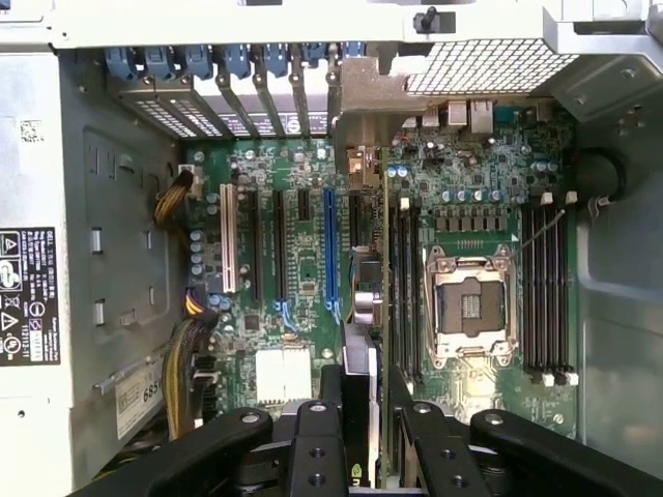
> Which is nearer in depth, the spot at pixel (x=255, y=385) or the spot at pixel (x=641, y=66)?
The spot at pixel (x=641, y=66).
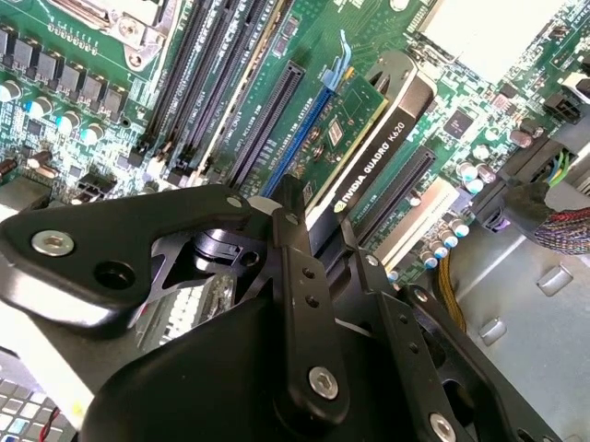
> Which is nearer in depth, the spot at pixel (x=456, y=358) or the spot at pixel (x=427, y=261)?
The spot at pixel (x=456, y=358).
